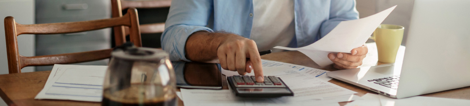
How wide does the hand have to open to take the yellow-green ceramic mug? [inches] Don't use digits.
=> Three inches.
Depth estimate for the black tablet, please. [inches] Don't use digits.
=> Thirty-four inches.
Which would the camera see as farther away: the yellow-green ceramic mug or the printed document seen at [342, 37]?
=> The yellow-green ceramic mug.
